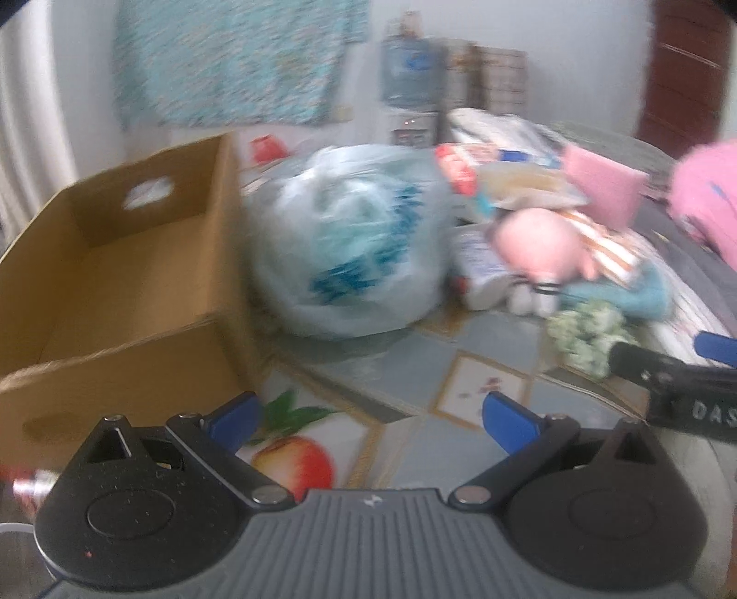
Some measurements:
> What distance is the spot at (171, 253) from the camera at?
approx. 0.381m
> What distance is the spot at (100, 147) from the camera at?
approx. 1.316m
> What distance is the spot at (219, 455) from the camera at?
approx. 0.074m
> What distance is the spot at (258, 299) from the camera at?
approx. 0.295m
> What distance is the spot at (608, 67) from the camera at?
approx. 1.471m
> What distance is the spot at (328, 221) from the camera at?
approx. 0.253m
